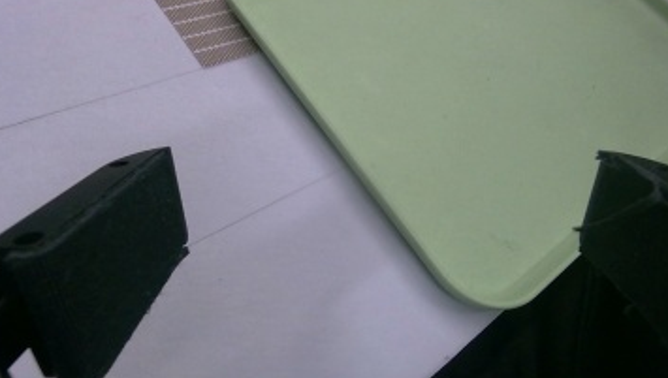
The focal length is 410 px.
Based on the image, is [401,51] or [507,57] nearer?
[401,51]

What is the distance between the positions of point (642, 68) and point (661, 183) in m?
0.336

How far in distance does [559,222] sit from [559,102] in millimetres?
101

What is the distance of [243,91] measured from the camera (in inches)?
9.13

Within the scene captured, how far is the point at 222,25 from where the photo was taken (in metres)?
0.254

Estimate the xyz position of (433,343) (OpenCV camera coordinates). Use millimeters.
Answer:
(46, 70, 181)

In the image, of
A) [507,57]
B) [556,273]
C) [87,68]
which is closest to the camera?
[556,273]

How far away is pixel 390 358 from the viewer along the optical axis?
174 millimetres

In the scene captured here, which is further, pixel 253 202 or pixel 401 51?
pixel 401 51

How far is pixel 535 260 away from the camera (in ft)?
0.695

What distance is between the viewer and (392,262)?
19.8 centimetres

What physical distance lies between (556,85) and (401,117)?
0.134 meters

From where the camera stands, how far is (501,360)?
0.619 ft

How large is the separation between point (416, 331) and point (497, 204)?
0.090 metres

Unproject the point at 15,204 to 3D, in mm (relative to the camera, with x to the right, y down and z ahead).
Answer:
(-132, 6, 176)

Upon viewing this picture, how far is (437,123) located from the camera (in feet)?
0.809

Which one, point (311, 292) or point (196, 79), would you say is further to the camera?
point (196, 79)

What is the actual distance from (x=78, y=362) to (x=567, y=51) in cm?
36.1

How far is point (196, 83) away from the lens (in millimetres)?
227

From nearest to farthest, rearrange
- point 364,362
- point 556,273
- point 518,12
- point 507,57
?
point 364,362, point 556,273, point 507,57, point 518,12

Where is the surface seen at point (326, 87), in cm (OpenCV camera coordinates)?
(-0.4, -6.0, 24.2)

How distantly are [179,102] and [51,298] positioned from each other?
6.96 inches

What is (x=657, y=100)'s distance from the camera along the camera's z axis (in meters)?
0.307
